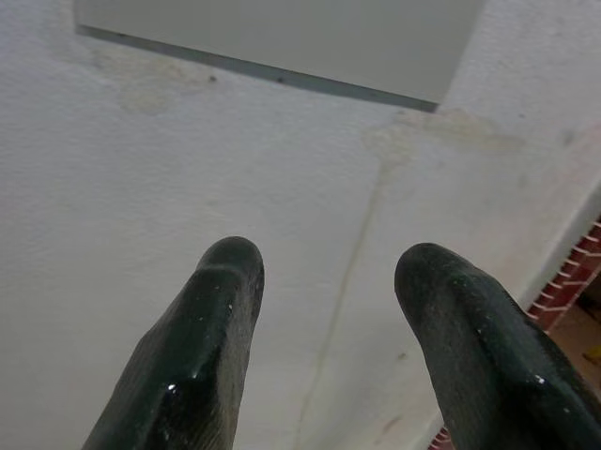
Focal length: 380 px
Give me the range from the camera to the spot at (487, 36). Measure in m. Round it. approximately 0.34 meters
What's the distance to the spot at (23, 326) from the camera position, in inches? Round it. approximately 15 inches
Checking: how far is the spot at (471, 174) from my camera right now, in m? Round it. approximately 0.42 meters
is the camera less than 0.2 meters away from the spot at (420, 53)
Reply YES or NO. NO
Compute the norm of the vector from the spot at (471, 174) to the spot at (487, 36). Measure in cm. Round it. approximately 14 centimeters
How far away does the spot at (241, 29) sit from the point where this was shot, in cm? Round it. approximately 28 centimeters
